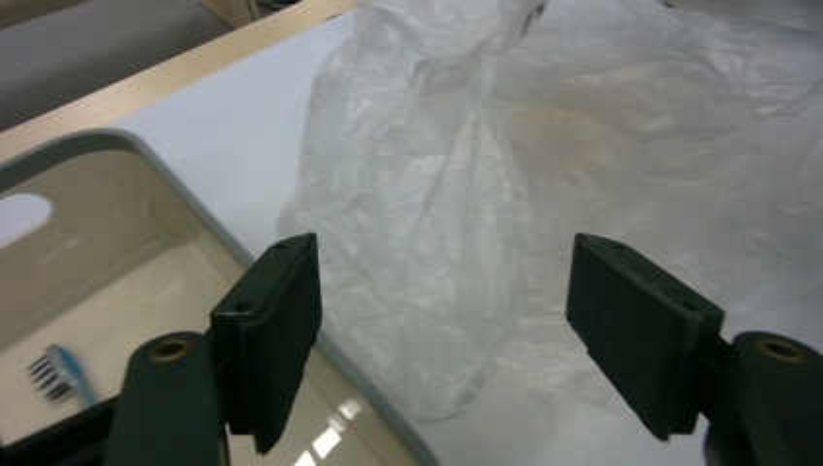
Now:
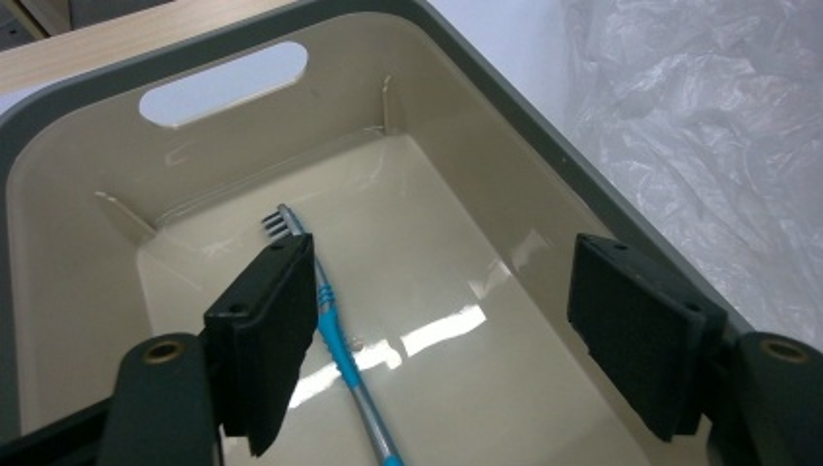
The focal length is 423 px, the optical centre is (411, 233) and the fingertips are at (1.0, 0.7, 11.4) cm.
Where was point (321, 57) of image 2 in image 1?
[64, 199]
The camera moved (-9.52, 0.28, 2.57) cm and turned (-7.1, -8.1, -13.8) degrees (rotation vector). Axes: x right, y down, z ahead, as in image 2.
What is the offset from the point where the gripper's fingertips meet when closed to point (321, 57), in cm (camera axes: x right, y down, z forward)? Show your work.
In image 1: (64, 199)
Lens distortion: small
Without the rotation = (64, 199) rotated by (7.1, 8.1, 13.8) degrees = (168, 82)
Parallax in x = 168 - 321 = -153 px
Pixels from centre = 168 - 411 = -243 px
Depth = (focal length * move right - pixels from centre * move ahead) / parallax = (423 * (-9.52) - (-243) * 2.57) / (-153) = (-4026.96 - (-624.51)) / (-153) = -3402.45 / (-153) = 22.2 cm
Right of the camera = (x - centre x) * depth / focal length = (321 - 411) * 22.2 / 423 = -4.7 cm
Down from the camera = (y - centre y) * depth / focal length = (57 - 233) * 22.2 / 423 = -9.2 cm
Offset = (right, down, depth) - fingertips = (-4.7, -9.2, 22.2) - (1.0, 0.7, 11.4) = (-5.7, -9.9, 10.8) cm
Between the fingers? no
